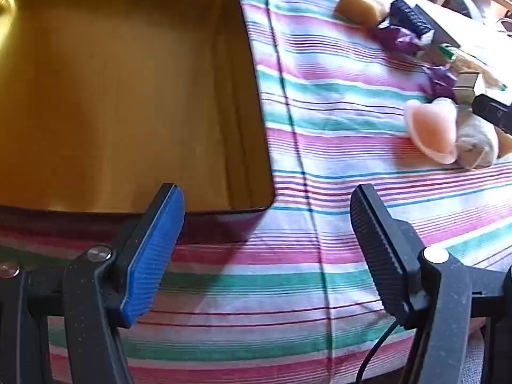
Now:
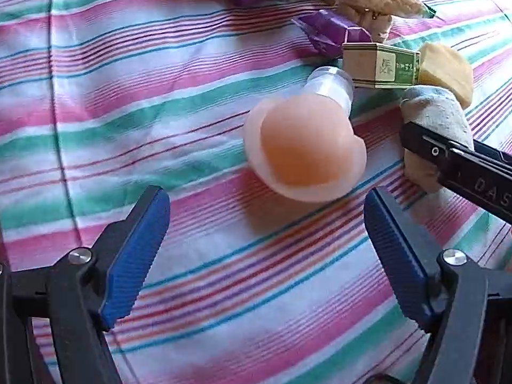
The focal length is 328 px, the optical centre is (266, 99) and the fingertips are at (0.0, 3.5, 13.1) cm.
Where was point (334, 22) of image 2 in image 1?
[448, 75]
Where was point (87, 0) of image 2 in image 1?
[292, 9]
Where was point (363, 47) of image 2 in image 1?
[466, 91]
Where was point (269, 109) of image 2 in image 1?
[417, 106]
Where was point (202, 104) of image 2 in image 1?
[372, 94]
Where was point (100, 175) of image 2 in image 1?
[311, 110]
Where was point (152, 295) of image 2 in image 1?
[337, 182]
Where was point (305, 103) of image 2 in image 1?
[436, 106]
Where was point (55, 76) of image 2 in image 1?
[278, 46]
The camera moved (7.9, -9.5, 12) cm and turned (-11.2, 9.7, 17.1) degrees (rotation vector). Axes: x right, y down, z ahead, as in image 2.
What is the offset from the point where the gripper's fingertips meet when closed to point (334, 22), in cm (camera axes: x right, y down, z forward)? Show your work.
Match in image 1: (448, 75)
Lens distortion: too large to triangulate
Depth: about 24.4 cm
Right of the camera: about 5.3 cm
Down from the camera: about -5.9 cm
From the fingertips = (right, down, depth) - fingertips = (5.3, -5.9, 24.4) - (0.0, 3.5, 13.1) = (5.3, -9.4, 11.3) cm
Between the fingers? no
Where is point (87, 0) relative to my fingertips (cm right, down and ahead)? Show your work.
Match in image 1: (292, 9)
Lens distortion: too large to triangulate
Depth: about 24.4 cm
Right of the camera: about -15.4 cm
Down from the camera: about -8.6 cm
From the fingertips = (right, down, depth) - fingertips = (-15.4, -8.6, 24.4) - (0.0, 3.5, 13.1) = (-15.4, -12.1, 11.3) cm
Between the fingers? no
